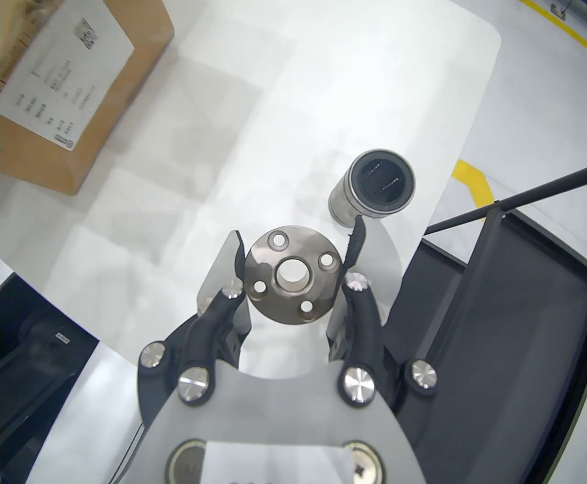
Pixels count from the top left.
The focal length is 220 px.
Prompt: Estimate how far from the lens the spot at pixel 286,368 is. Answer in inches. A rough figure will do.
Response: 8 in

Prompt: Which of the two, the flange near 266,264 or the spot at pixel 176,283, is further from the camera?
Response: the spot at pixel 176,283

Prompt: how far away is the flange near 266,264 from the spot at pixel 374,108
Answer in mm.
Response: 239 mm

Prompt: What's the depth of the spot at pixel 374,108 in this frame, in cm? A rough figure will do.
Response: 25 cm

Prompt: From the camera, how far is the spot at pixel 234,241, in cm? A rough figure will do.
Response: 11 cm

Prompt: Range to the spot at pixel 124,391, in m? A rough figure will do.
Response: 0.44 m

